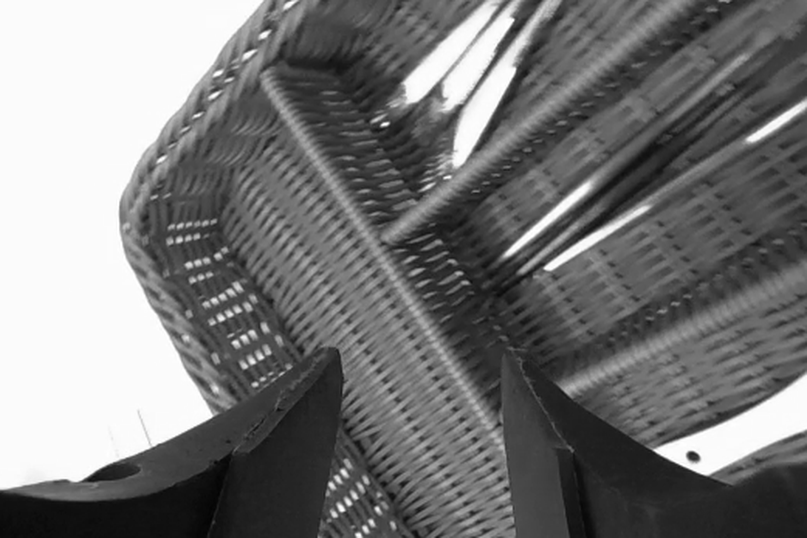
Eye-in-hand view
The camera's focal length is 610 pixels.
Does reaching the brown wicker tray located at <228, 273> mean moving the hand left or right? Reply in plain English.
Easy: left.
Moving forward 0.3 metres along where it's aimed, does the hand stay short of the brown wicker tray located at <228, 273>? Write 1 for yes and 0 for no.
0
